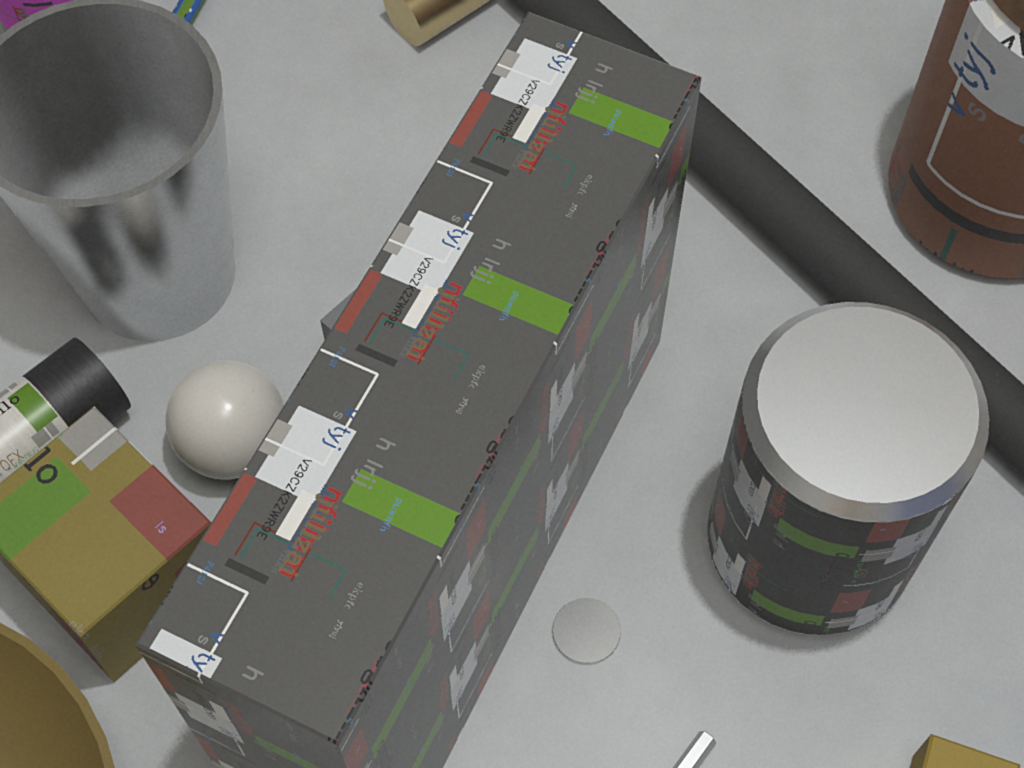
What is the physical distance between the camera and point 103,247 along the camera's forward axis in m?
0.541

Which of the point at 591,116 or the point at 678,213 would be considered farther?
the point at 678,213

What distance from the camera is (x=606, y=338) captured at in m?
0.502

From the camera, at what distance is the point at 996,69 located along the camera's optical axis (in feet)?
1.749

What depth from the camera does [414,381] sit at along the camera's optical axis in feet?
1.399

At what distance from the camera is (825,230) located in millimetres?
610

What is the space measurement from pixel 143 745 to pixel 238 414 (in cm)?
11.7

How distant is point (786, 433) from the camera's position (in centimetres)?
47.6

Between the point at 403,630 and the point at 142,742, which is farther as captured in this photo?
the point at 142,742

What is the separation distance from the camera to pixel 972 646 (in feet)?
1.836

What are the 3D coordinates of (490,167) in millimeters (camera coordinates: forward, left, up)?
(458, 6, 62)

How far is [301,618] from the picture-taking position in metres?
0.396

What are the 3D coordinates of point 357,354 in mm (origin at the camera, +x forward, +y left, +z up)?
(430, 41, 8)

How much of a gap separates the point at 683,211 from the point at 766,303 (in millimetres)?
52

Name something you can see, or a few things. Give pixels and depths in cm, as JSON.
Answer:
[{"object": "cup", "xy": [114, 134], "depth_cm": 60.3}, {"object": "ball", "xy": [221, 417], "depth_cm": 55.7}]

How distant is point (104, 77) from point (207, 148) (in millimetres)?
76

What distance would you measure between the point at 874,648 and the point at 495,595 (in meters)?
0.146

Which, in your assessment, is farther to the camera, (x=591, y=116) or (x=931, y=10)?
(x=931, y=10)
